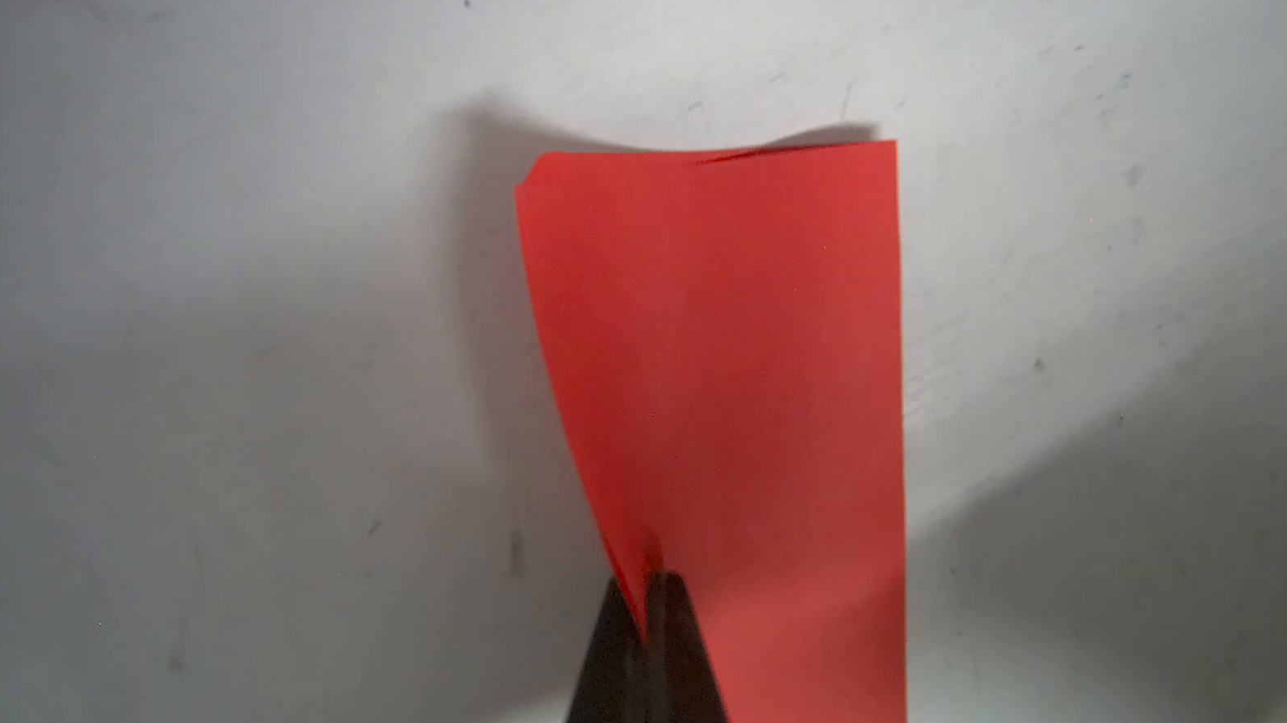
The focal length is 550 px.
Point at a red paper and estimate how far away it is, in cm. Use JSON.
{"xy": [714, 271], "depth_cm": 9.1}
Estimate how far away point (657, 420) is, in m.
0.09
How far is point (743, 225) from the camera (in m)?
0.09
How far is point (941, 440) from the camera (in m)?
0.10
